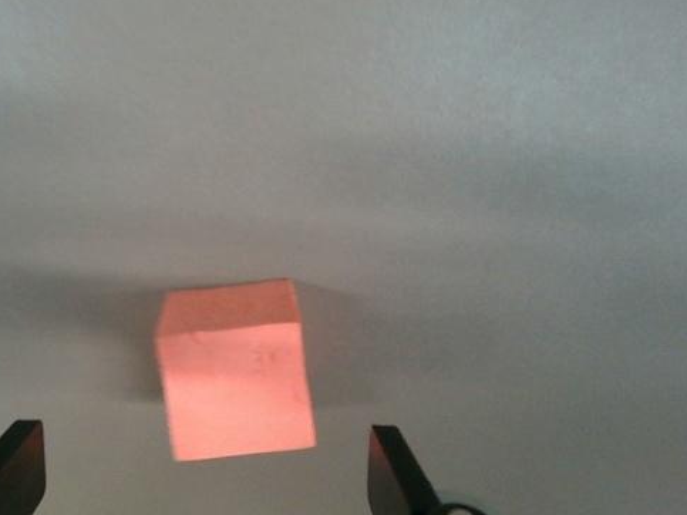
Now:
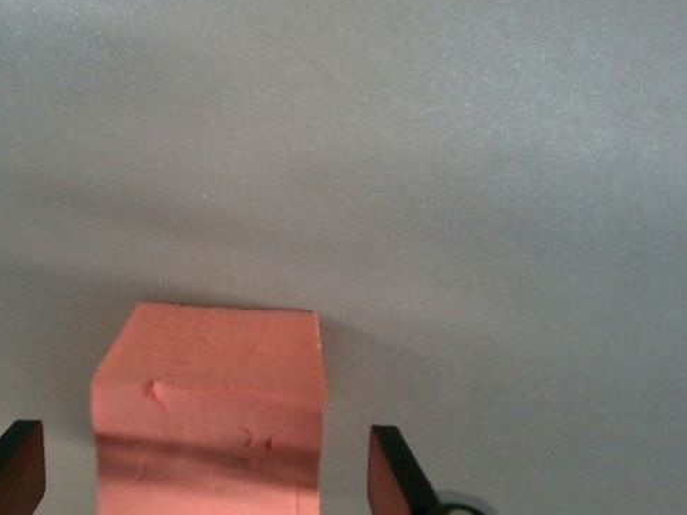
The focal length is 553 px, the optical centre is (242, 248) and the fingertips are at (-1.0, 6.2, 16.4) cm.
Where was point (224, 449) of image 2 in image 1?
[243, 365]
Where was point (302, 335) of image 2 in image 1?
[281, 293]
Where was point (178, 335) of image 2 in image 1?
[201, 305]
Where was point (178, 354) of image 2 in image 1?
[204, 315]
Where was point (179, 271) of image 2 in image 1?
[192, 265]
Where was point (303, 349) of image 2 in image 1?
[284, 300]
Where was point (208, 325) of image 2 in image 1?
[218, 296]
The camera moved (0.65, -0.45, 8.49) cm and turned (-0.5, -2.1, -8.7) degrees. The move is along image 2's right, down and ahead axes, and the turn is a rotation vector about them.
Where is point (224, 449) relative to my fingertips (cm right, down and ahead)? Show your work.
In image 1: (243, 365)
Lens distortion: small
Corrected for the turn = (243, 365) rotated by (0.5, 2.1, 8.7) degrees = (246, 360)
Disparity in y = 360 - 449 = -89 px
Pixels from centre = 360 - 248 = 112 px
Depth = (focal length * move down - pixels from centre * move ahead) / disparity = (553 * (-0.45) - 112 * 8.49) / (-89) = (-248.85 - 950.88) / (-89) = -1199.73 / (-89) = 13.5 cm
Right of the camera = (x - centre x) * depth / focal length = (224 - 242) * 13.5 / 553 = -0.4 cm
Down from the camera = (y - centre y) * depth / focal length = (449 - 248) * 13.5 / 553 = 4.9 cm
From the fingertips = (right, down, depth) - fingertips = (-0.4, 4.9, 13.5) - (-1.0, 6.2, 16.4) = (0.6, -1.3, -2.9) cm
Between the fingers? maybe
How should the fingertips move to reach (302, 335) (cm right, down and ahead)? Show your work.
In image 1: (281, 293)
Lens distortion: small
Corrected for the turn = (281, 293) rotated by (0.5, 2.1, 8.7) degrees = (294, 295)
Disparity in y = 295 - 335 = -40 px
Pixels from centre = 295 - 248 = 47 px
Depth = (focal length * move down - pixels from centre * move ahead) / disparity = (553 * (-0.45) - 47 * 8.49) / (-40) = (-248.85 - 399.03) / (-40) = -647.88 / (-40) = 16.2 cm
Right of the camera = (x - centre x) * depth / focal length = (302 - 242) * 16.2 / 553 = 1.8 cm
Down from the camera = (y - centre y) * depth / focal length = (335 - 248) * 16.2 / 553 = 2.5 cm
From the fingertips = (right, down, depth) - fingertips = (1.8, 2.5, 16.2) - (-1.0, 6.2, 16.4) = (2.8, -3.7, -0.2) cm
Between the fingers? no
